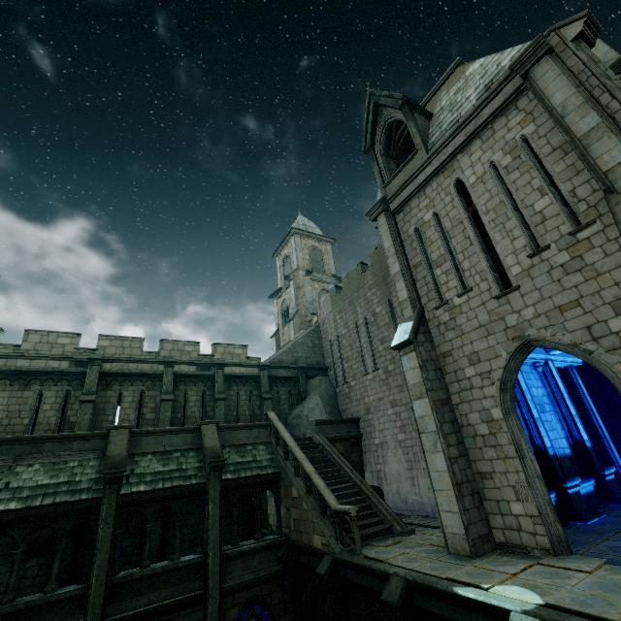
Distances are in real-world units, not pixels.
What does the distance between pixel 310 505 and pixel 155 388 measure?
10.4 meters

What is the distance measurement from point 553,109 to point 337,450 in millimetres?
15345

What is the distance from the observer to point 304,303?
30234 millimetres

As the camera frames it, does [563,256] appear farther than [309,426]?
No

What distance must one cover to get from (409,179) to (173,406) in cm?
1634

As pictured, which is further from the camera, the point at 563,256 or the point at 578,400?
the point at 578,400

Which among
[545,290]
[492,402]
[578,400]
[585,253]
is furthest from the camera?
[578,400]

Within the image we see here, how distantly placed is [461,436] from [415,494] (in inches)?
246

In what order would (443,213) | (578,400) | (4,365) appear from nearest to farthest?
(443,213) → (4,365) → (578,400)

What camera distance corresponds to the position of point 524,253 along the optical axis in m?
8.84

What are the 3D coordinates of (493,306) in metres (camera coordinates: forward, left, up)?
(9.43, -5.55, 0.13)

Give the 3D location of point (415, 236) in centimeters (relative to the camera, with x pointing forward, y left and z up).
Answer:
(1247, -423, 298)

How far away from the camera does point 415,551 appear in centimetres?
921

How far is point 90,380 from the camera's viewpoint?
50.7 ft

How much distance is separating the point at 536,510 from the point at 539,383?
24.3 ft

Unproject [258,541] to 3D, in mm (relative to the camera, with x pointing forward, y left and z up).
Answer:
(12375, 2069, -9223)

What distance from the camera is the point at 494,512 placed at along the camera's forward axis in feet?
28.5

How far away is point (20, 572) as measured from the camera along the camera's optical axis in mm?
11758

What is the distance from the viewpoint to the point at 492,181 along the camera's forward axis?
392 inches

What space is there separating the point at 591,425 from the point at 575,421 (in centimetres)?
303

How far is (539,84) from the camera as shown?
8570mm

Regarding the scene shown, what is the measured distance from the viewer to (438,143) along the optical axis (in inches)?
472

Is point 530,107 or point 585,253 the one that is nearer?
point 585,253
